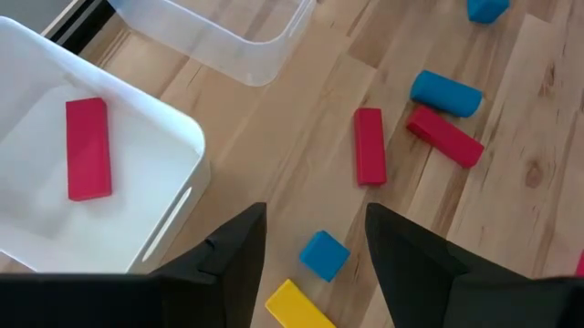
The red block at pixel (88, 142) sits 25 cm from the gripper's fingertips.
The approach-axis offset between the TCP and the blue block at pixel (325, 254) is 11 cm.
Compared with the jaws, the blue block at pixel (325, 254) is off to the right.
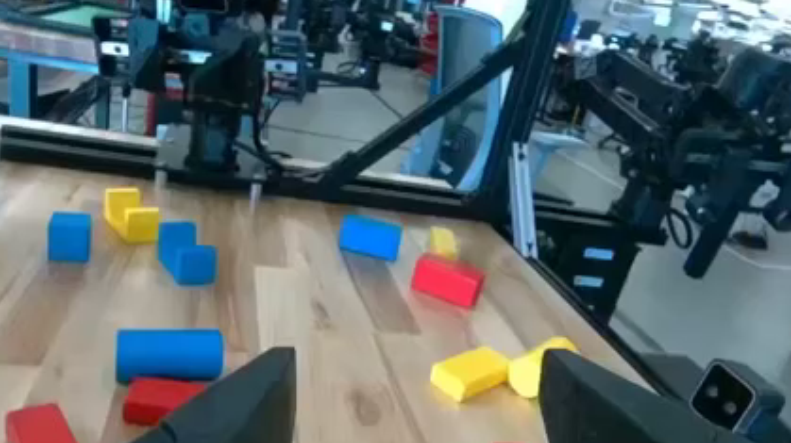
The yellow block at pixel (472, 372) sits 34 cm from the gripper's fingertips.
